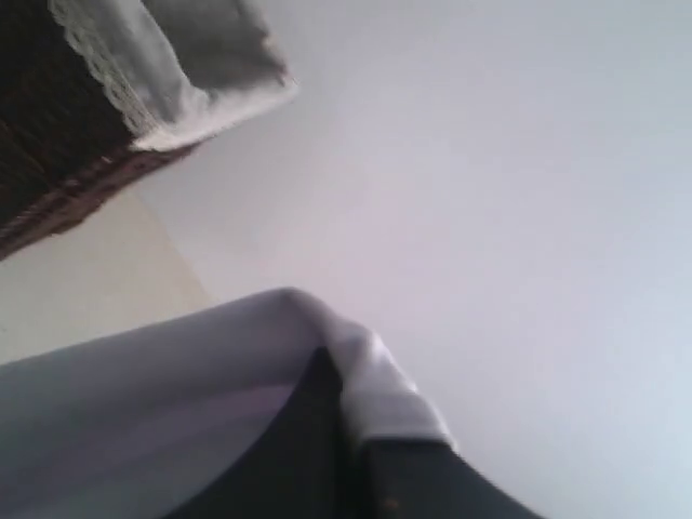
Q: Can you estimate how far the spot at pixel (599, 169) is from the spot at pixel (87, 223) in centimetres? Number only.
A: 67
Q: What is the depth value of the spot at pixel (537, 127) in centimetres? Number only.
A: 65
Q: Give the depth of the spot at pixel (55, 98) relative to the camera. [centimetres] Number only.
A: 41
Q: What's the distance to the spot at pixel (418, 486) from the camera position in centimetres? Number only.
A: 7
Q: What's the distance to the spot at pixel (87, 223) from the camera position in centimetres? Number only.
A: 73
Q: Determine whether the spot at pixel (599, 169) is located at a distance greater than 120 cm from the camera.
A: No.
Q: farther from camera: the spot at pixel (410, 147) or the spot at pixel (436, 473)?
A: spot at pixel (410, 147)
